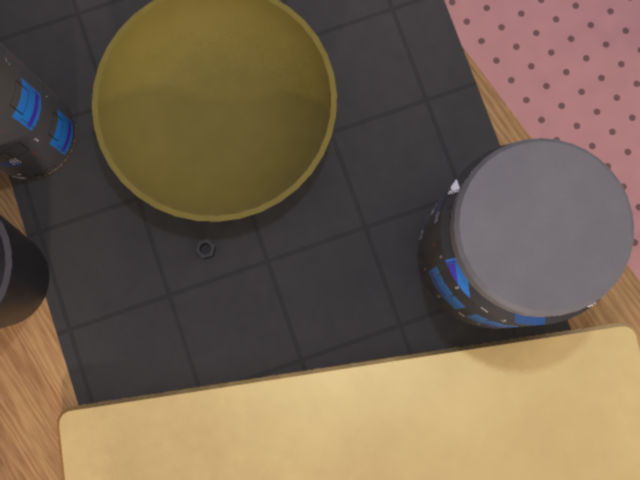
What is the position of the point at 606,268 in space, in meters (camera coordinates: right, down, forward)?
(0.121, 0.012, 0.339)

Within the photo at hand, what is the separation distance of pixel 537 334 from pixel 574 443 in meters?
0.061

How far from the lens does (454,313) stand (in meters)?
0.431

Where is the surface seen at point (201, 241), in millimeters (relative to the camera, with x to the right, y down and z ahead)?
(-66, 1, 449)

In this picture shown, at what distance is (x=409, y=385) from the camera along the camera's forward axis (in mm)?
432

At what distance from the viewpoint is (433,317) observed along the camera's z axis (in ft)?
1.470

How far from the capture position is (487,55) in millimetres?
1362

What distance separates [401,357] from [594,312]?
11.2 cm

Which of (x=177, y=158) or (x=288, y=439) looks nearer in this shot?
(x=288, y=439)

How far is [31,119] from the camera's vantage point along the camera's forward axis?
0.394 metres

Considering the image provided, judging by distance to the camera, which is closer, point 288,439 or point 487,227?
point 487,227

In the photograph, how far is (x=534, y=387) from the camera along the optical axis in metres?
0.431

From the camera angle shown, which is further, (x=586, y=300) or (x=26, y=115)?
(x=26, y=115)

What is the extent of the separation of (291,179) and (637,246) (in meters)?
1.033

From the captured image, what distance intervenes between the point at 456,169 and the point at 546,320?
0.130 meters

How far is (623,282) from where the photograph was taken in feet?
1.478

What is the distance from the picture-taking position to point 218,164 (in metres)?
0.456
